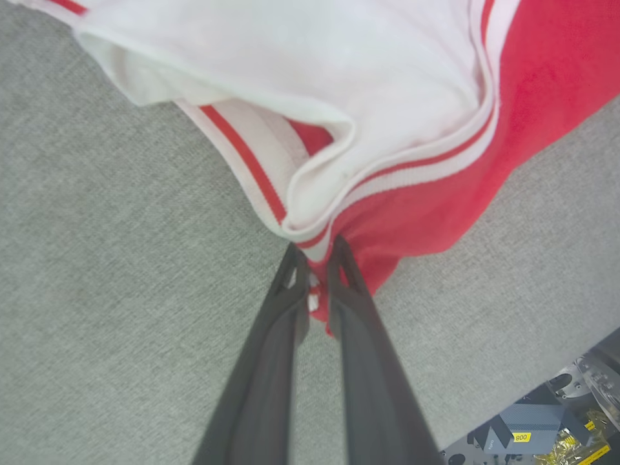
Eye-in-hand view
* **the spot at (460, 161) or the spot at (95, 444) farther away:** spot at (95, 444)
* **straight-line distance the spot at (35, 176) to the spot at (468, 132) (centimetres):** 16
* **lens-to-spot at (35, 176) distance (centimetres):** 13
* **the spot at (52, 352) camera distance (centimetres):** 15
